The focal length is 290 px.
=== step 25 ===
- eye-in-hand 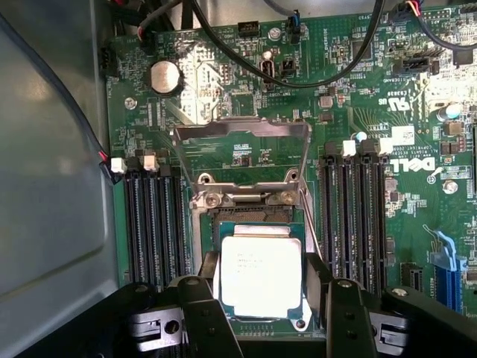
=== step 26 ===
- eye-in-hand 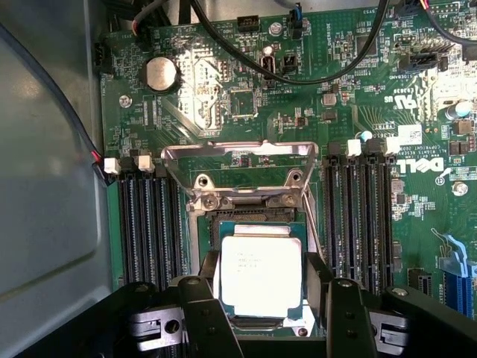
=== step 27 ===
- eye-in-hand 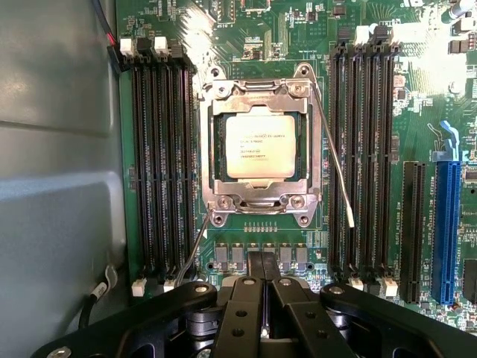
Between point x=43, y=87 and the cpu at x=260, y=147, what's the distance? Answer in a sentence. The cpu at x=260, y=147 lies at a distance from point x=43, y=87 of about 11.4cm.
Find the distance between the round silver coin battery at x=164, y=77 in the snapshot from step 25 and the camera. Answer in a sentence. The distance between the lens and the round silver coin battery at x=164, y=77 in the snapshot from step 25 is 18.3cm.
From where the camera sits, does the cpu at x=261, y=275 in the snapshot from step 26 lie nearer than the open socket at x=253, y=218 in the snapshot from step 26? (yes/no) Yes.
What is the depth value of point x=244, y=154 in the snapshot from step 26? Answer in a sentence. Point x=244, y=154 in the snapshot from step 26 lies at roughly 17.7cm from the camera.
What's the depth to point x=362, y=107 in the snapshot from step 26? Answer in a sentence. The depth of point x=362, y=107 in the snapshot from step 26 is 17.0cm.
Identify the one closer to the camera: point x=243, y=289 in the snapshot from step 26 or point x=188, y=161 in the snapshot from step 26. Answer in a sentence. In the depth comparison of point x=243, y=289 in the snapshot from step 26 and point x=188, y=161 in the snapshot from step 26, the closer one is point x=243, y=289 in the snapshot from step 26.
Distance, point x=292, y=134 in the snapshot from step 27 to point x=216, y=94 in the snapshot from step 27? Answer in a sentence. The segment joining point x=292, y=134 in the snapshot from step 27 and point x=216, y=94 in the snapshot from step 27 has a length of 5.3cm.
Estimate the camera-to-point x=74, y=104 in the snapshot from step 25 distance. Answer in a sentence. Point x=74, y=104 in the snapshot from step 25 appears at a camera distance of 15.7cm.
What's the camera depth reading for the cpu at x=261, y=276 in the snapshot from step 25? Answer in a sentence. The camera sees the cpu at x=261, y=276 in the snapshot from step 25 at a depth of 14.2cm.
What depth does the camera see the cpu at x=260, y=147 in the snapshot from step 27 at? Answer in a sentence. The distance between the lens and the cpu at x=260, y=147 in the snapshot from step 27 is 18.0cm.
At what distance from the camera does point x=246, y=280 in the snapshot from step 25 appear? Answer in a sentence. Point x=246, y=280 in the snapshot from step 25 lies at roughly 14.2cm from the camera.
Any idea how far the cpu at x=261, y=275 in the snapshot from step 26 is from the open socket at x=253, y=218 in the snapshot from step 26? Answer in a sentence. Going straight from the cpu at x=261, y=275 in the snapshot from step 26 to the open socket at x=253, y=218 in the snapshot from step 26 covers 3.8cm.
